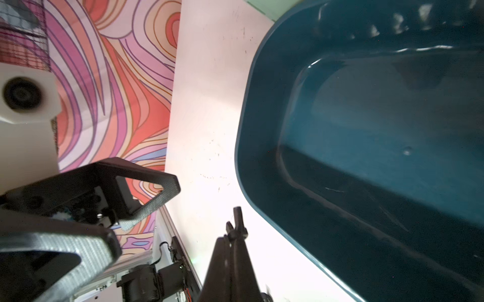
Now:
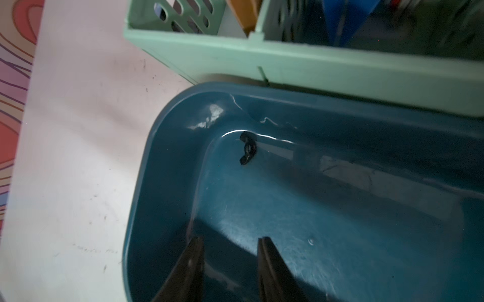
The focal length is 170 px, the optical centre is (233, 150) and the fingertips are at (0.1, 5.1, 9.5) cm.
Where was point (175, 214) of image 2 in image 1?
[267, 136]
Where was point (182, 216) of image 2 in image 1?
[272, 142]
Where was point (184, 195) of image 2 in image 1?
[274, 123]
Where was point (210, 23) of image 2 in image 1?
out of view
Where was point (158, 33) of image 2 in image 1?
out of view
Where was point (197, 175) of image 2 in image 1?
[285, 108]
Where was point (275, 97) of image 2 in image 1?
out of view
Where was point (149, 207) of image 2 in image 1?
[250, 124]
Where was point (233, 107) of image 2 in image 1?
[318, 28]
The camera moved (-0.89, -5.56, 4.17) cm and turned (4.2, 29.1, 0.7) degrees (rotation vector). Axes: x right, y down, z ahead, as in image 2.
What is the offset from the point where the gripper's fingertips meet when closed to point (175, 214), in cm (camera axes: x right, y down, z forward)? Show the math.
Match in image 1: (267, 136)
Lens distortion: small, but non-square pixels can throw off triangulation
Depth: about 15.6 cm
Right of the camera: about -5.3 cm
Down from the camera: about 5.4 cm
Offset = (right, down, depth) - fingertips = (-5.3, 5.4, 15.6) - (0.1, 5.1, 9.5) = (-5.4, 0.3, 6.1) cm
Between the fingers? no
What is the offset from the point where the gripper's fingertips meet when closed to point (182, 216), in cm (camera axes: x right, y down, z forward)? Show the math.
Match in image 1: (272, 142)
Lens distortion: small
Corrected for the turn = (272, 142) rotated by (-4.2, -29.1, -0.7) degrees = (184, 155)
Shift in y = 155 - 216 = -61 px
Pixels from centre = 155 - 150 = 5 px
Depth = (focal length * move down - pixels from centre * move ahead) / shift = (170 * (-5.56) - 5 * 4.17) / (-61) = (-945.2 - 20.85) / (-61) = -966.05 / (-61) = 15.8 cm
Right of the camera: about -4.7 cm
Down from the camera: about 5.7 cm
Offset = (right, down, depth) - fingertips = (-4.7, 5.7, 15.8) - (0.1, 5.1, 9.5) = (-4.8, 0.6, 6.3) cm
Between the fingers? no
